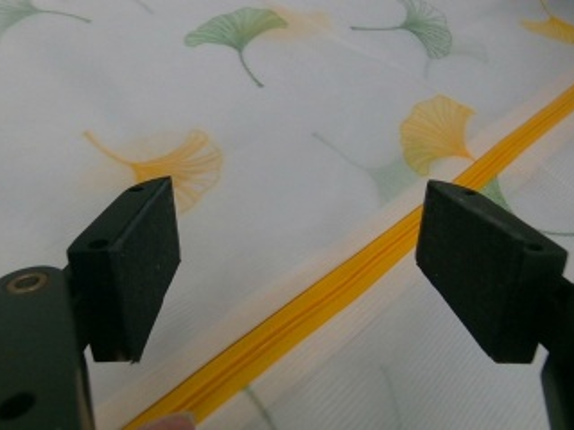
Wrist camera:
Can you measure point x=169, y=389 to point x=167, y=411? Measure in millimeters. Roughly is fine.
6 mm
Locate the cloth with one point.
x=269, y=117
